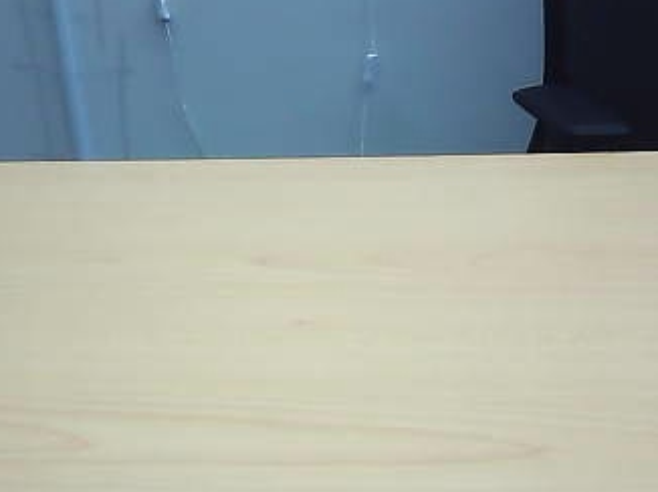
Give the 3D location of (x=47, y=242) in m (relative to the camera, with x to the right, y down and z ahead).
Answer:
(-0.180, -0.002, 0.582)

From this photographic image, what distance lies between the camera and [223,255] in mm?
558

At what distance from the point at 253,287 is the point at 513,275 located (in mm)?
147

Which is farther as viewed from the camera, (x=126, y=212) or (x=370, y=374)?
(x=126, y=212)

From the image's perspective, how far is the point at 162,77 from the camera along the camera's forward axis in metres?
1.90

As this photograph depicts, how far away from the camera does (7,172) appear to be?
0.71 metres

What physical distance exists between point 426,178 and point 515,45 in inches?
48.95

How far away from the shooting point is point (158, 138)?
76.66 inches

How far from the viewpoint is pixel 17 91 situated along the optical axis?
6.304 feet

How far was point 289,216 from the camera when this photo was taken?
0.61 meters

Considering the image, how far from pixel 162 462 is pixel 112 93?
1639 mm

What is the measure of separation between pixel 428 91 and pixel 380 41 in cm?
13.9

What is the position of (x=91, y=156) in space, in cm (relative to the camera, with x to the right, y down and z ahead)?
(-50.9, -19.2, 197.2)

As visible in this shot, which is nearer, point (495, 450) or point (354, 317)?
point (495, 450)

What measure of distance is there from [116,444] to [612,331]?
24.7 cm

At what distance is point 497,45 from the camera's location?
1.83 metres

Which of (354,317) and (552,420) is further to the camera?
(354,317)

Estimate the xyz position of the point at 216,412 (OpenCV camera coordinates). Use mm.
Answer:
(-50, 74, 403)

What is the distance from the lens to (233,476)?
1.188 ft

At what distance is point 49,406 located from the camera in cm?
41.2

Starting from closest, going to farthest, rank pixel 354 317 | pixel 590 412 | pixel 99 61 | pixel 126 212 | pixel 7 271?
pixel 590 412, pixel 354 317, pixel 7 271, pixel 126 212, pixel 99 61

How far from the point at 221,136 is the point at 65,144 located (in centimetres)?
33.8

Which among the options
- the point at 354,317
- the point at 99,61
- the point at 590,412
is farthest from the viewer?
the point at 99,61
